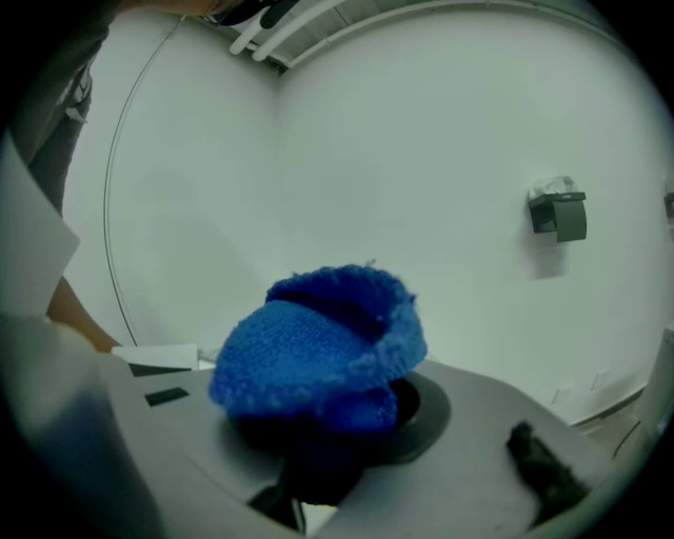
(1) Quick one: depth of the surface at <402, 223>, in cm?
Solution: 50.5
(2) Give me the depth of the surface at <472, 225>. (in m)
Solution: 0.392
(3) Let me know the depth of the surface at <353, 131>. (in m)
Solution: 0.549
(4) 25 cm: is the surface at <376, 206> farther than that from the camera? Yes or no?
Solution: Yes.
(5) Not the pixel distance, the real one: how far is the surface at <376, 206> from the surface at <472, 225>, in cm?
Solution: 32.4
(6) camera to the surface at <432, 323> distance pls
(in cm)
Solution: 47.9
